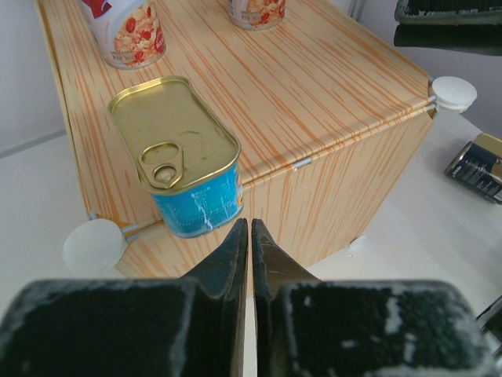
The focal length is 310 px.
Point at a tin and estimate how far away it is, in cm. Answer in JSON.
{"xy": [183, 152], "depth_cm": 16.3}
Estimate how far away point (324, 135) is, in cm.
23.5
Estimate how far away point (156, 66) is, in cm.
30.2
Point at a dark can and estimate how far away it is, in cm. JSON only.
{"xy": [476, 166], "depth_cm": 54.3}
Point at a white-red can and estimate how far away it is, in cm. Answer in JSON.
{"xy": [126, 29], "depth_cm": 26.9}
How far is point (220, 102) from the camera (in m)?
0.265
